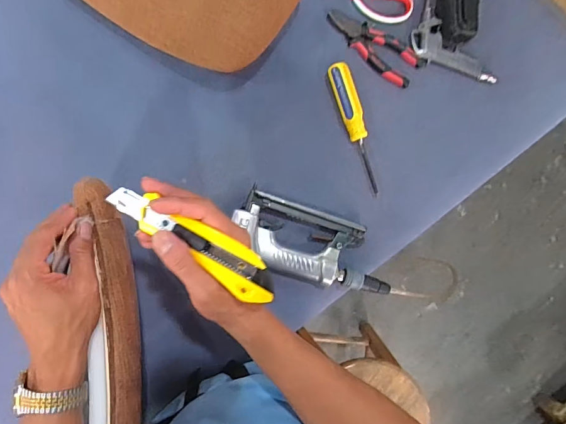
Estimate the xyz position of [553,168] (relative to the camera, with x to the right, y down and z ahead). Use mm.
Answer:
(933, -149, 1469)

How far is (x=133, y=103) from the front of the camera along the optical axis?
1.800 ft

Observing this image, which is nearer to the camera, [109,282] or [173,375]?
[109,282]

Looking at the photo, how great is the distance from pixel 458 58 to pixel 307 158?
0.267 metres

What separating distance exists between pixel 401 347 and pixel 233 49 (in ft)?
3.894

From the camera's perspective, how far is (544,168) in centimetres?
144.1

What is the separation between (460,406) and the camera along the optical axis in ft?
4.344

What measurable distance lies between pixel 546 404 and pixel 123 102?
5.022 feet

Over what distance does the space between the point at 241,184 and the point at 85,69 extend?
295 mm

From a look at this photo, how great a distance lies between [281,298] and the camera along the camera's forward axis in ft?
1.945

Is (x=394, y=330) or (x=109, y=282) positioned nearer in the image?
(x=109, y=282)

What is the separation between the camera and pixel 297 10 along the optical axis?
0.588m

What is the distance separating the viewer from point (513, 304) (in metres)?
1.394

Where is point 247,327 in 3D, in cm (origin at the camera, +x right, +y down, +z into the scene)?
(-3.3, 10.2, 32.5)

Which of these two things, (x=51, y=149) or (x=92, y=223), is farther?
(x=51, y=149)

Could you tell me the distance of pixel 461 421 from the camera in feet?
4.283

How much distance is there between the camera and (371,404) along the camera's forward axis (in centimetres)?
34.6

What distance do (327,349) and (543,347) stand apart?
72.0cm

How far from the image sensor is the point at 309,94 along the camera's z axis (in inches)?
23.10

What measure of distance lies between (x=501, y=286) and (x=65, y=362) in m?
1.461

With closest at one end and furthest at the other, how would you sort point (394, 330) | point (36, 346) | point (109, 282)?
point (36, 346) → point (109, 282) → point (394, 330)

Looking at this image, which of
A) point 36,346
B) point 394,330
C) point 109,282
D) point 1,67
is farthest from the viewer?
point 394,330

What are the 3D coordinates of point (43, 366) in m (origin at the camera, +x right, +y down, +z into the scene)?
(-0.203, 0.131, 0.288)
